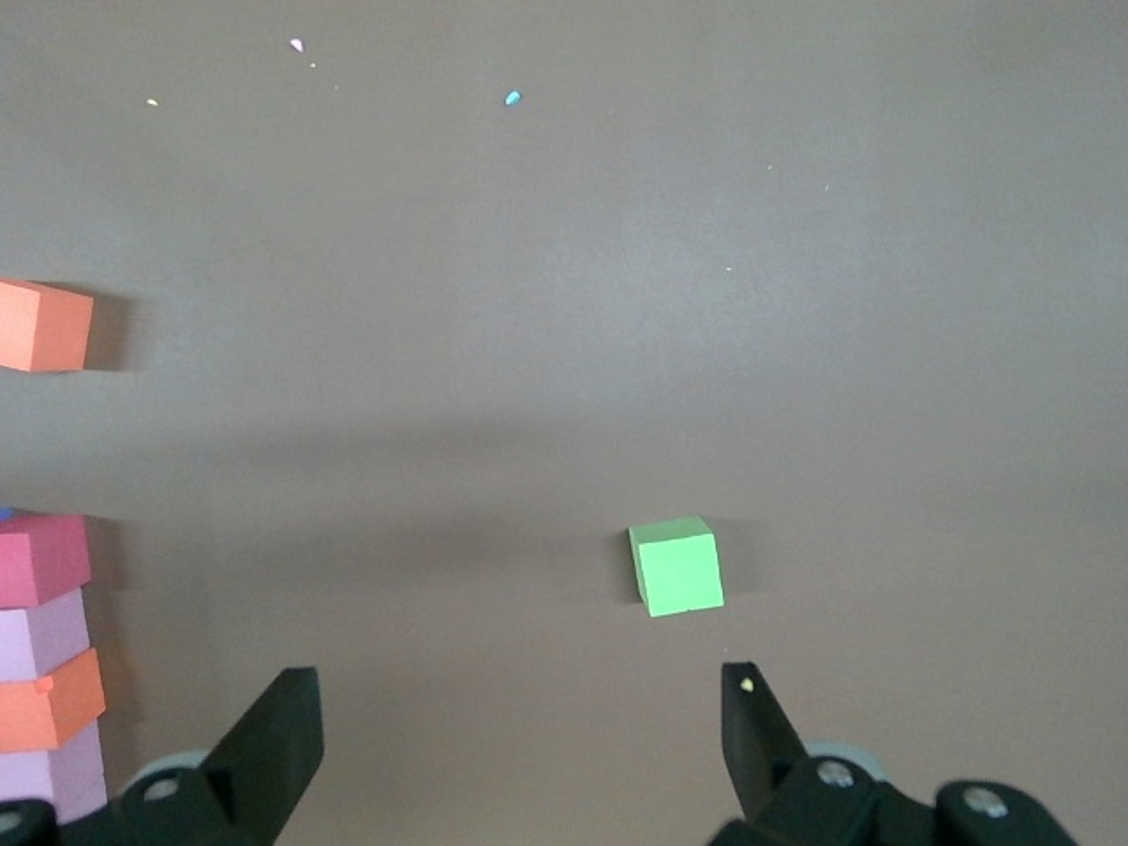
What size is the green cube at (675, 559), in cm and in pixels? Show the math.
Physical span: about 7.2 cm
Opposite edges: (669, 522), (684, 610)
Span in the image = sqrt((684 - 669)^2 + (610 - 522)^2) = 89 px
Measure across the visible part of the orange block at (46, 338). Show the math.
Physical span: about 6.4 cm
Opposite edges: (46, 286), (46, 369)
Span in the image = 369 - 286 = 83 px
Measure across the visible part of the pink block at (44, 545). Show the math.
Physical span: about 7.1 cm
Opposite edges: (44, 515), (44, 601)
Span in the image = 601 - 515 = 86 px
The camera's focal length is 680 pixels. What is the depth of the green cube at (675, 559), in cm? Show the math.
Distance = focal length * physical span / span in the image = 680 * 7.2 / 89 = 55.0 cm
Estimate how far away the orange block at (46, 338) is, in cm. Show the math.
Distance = focal length * physical span / span in the image = 680 * 6.4 / 83 = 52.4 cm
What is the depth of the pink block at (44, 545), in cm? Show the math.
Distance = focal length * physical span / span in the image = 680 * 7.1 / 86 = 56.1 cm
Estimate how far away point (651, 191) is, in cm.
55.7
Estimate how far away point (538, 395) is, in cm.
57.4
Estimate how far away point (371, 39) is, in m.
0.543
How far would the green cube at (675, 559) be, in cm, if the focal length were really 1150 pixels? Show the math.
Distance = focal length * physical span / span in the image = 1150 * 7.2 / 89 = 93.0 cm
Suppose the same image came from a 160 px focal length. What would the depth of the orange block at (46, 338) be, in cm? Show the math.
Distance = focal length * physical span / span in the image = 160 * 6.4 / 83 = 12.3 cm
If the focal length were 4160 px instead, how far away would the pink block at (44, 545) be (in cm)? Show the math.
Distance = focal length * physical span / span in the image = 4160 * 7.1 / 86 = 343.4 cm
